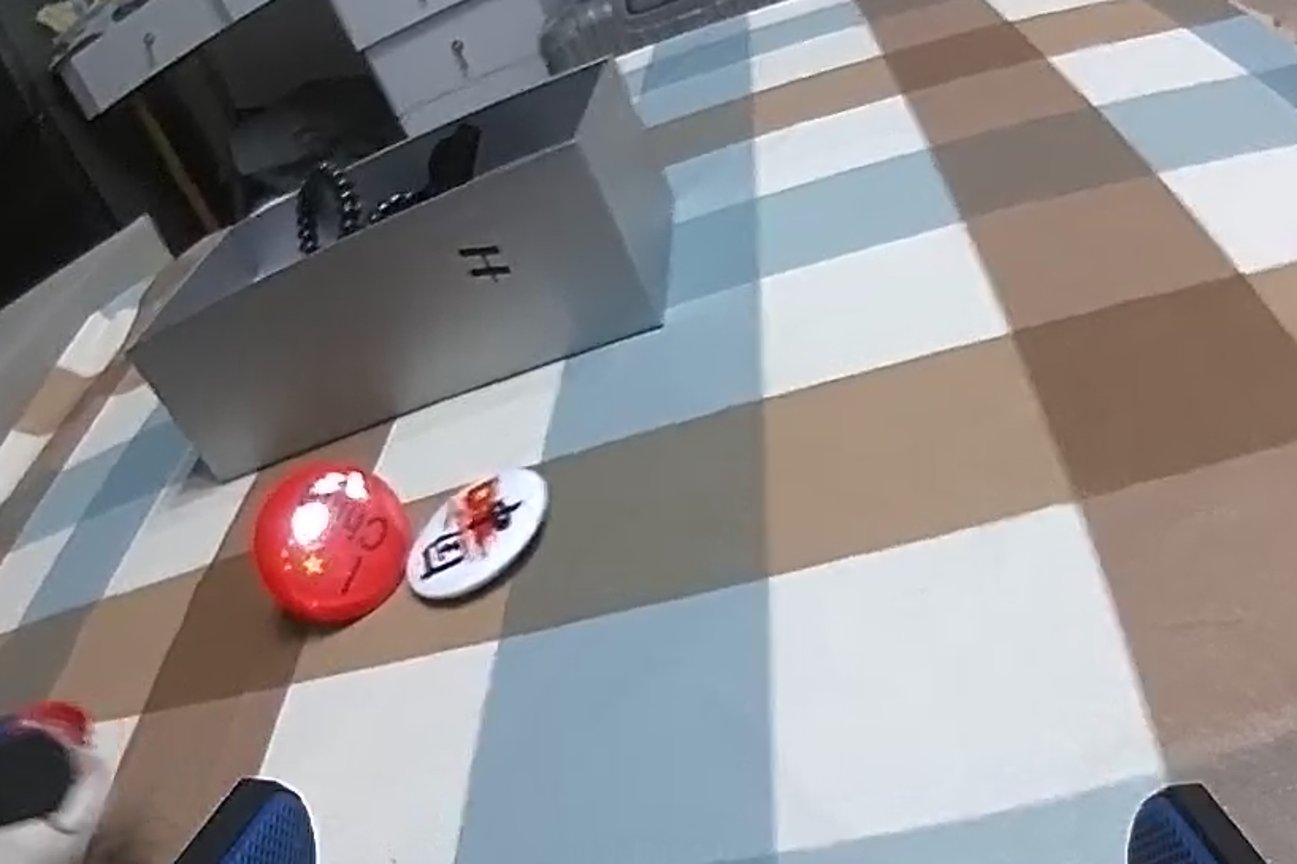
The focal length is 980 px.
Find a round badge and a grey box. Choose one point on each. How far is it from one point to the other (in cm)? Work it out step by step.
Round badge: at (476, 539), depth ~ 23.4 cm
Grey box: at (273, 354), depth ~ 29.3 cm
Gap across the image ~ 10.5 cm
Depth gap = 29.3 - 23.4 = 5.9 cm
Total distance = sqrt(gap across the image**2 + depth gap**2) = sqrt(10.5**2 + 5.9**2) = 12.0 cm
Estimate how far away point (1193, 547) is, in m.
0.166
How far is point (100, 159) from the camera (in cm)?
165.6
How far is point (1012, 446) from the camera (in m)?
0.203
